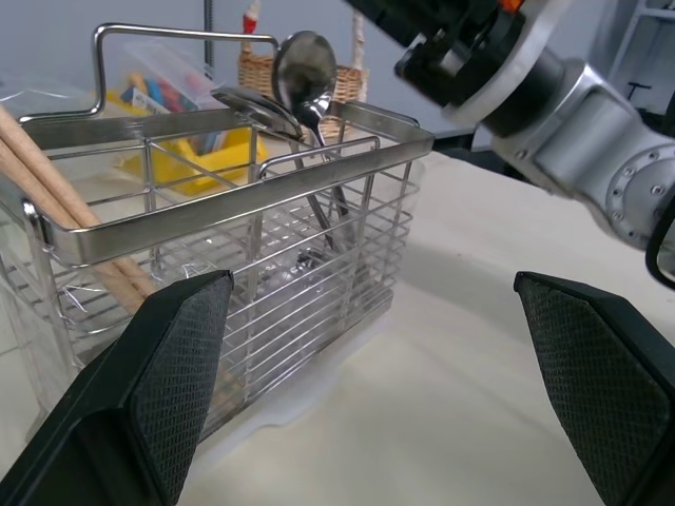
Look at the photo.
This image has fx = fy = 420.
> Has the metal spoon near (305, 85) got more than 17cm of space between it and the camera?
yes
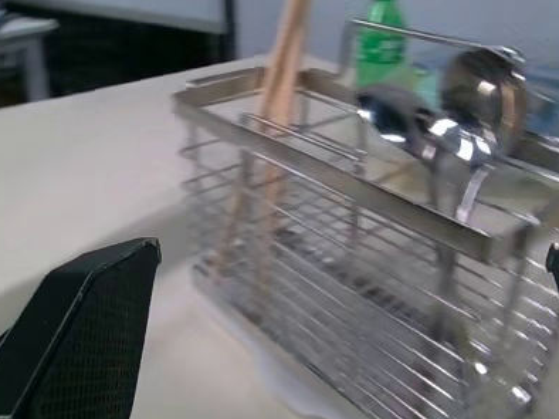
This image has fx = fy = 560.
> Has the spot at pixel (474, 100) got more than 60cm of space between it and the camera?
no
